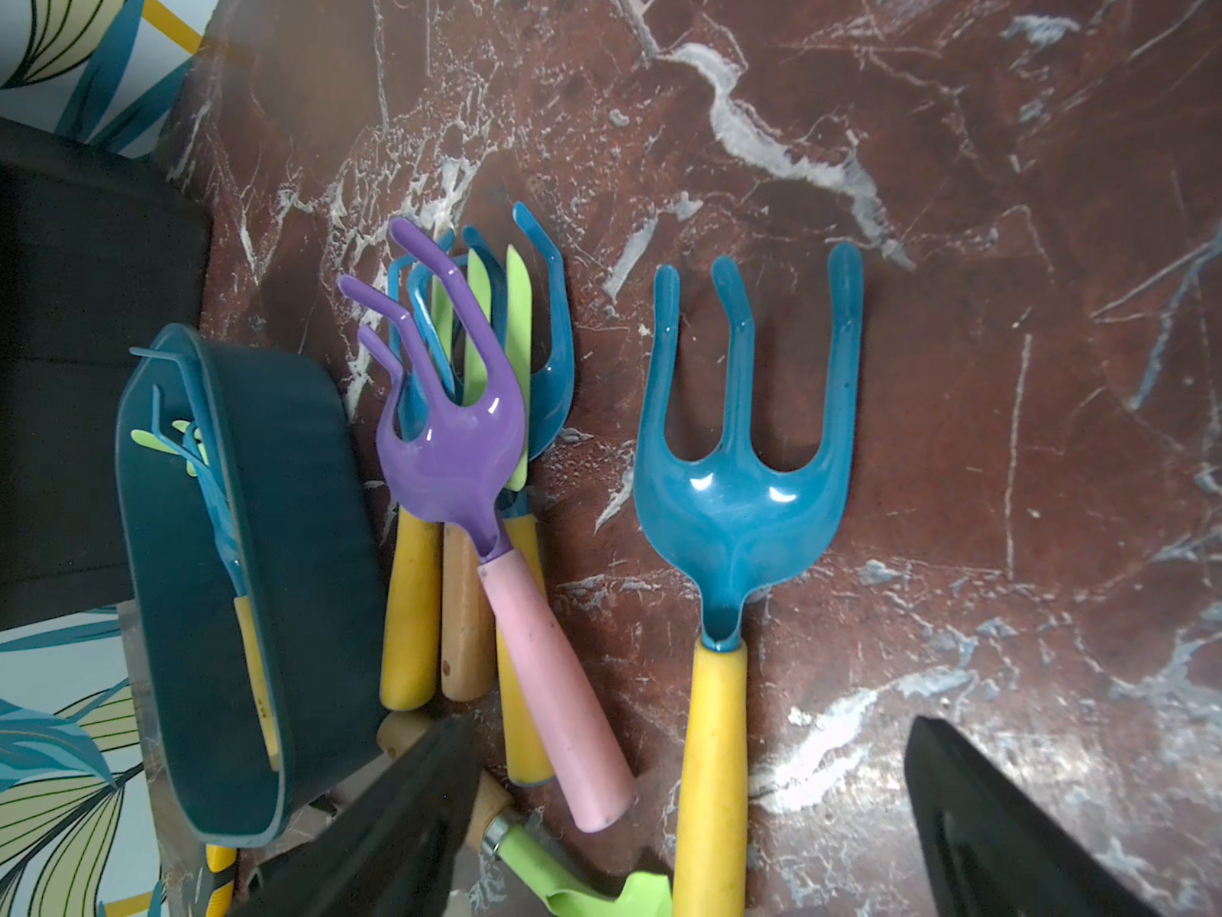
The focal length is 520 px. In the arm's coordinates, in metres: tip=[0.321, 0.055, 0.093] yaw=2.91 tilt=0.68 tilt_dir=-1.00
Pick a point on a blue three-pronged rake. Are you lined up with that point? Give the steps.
Blue three-pronged rake: at (741, 491)
Going straight down, the gripper lands at: (820, 616)
Error right in the image ≈ -0.021 m
Error up in the image ≈ 0.038 m
Image right, in the arm's axes = (cos(yaw), sin(yaw)) = (cos(2.91), sin(2.91)) = (-0.973, 0.230)
Image up, in the arm's axes = (-sin(yaw), cos(yaw)) = (-0.230, -0.973)
Move = error right · image right + error up · image up = -0.021 · (-0.973, 0.230) + 0.038 · (-0.230, -0.973) = (0.012, -0.042) m
Target = tip + move = (0.321, 0.055) + (0.012, -0.042) = (0.333, 0.013) m
Length of the move = √(0.012² + (-0.042)²) = 0.044 m
Lined up (within 0.02 m)? 0.044 ≥ 0.02, so no
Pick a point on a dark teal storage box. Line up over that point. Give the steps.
Dark teal storage box: at (285, 556)
Going straight down, the gripper lands at: (820, 616)
Error right in the image ≈ -0.241 m
Error up in the image ≈ 0.001 m
Image right, in the arm's axes = (cos(yaw), sin(yaw)) = (cos(2.91), sin(2.91)) = (-0.973, 0.230)
Image up, in the arm's axes = (-sin(yaw), cos(yaw)) = (-0.230, -0.973)
Move = error right · image right + error up · image up = -0.241 · (-0.973, 0.230) + 0.001 · (-0.230, -0.973) = (0.234, -0.056) m
Target = tip + move = (0.321, 0.055) + (0.234, -0.056) = (0.555, -0.001) m
Length of the move = √(0.234² + (-0.056)²) = 0.241 m
Lined up to begin with (within 0.02 m)? 0.241 ≥ 0.02, so no
